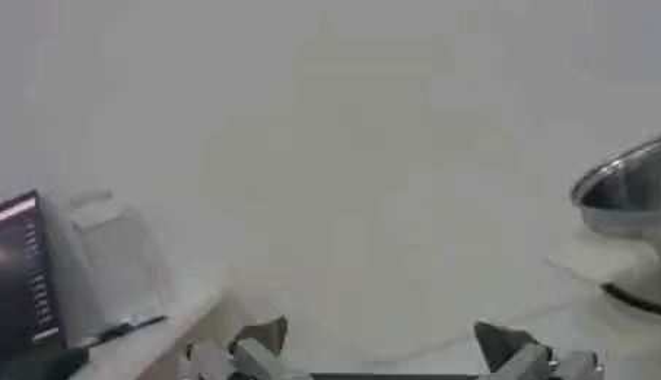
### If I'm looking through this camera, how far away is point (450, 211)? In centimeters, please.
68.1

### How much further from the camera does point (43, 91) appear to be than point (504, 136)? In centimeters, please.
12.2

### What is the true 3D distance from point (504, 136) to point (291, 143)? In centimeters, please.
30.1

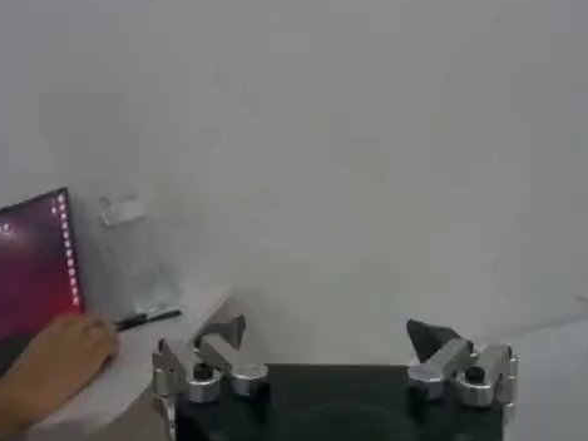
### If I'm looking through this camera, how far away is point (522, 312)? In centimeters, please.
63.9

### What is the true 3D distance from point (455, 59) to point (146, 14)? In centimeters, please.
48.3

